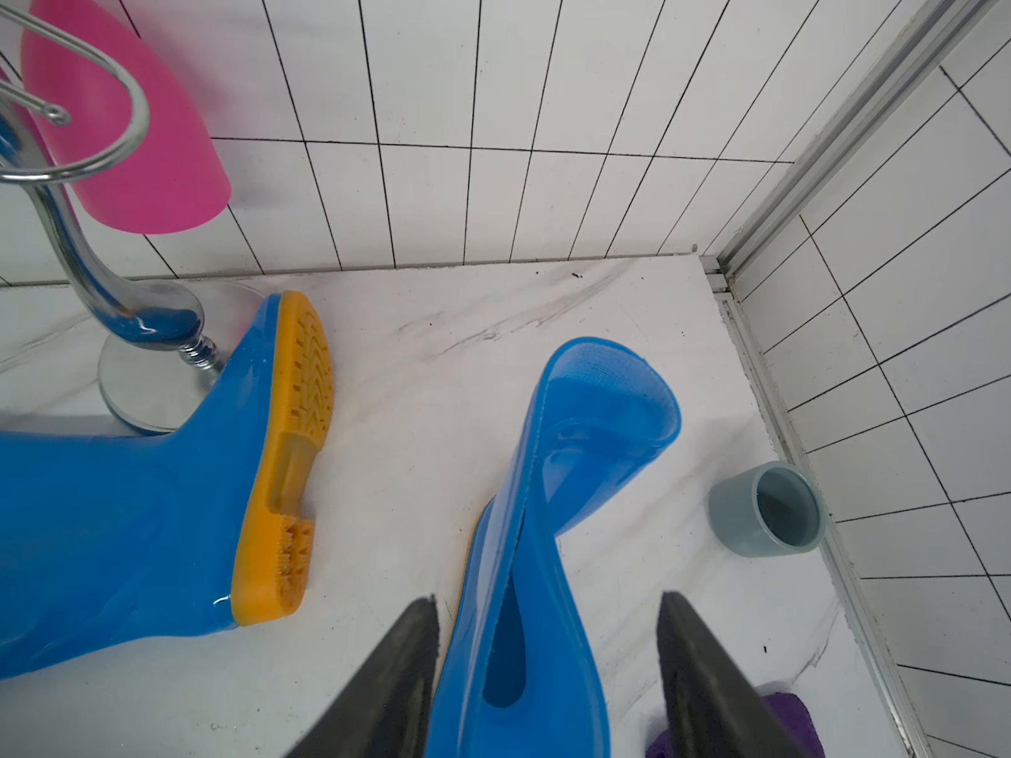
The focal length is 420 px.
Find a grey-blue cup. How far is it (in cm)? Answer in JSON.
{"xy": [747, 519], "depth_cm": 38.3}
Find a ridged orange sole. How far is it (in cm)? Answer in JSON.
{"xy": [275, 532], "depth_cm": 29.4}
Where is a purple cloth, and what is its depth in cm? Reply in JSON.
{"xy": [785, 703], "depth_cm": 37.3}
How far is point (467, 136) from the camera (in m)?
0.376
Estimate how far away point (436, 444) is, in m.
0.405
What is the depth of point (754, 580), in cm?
42.2
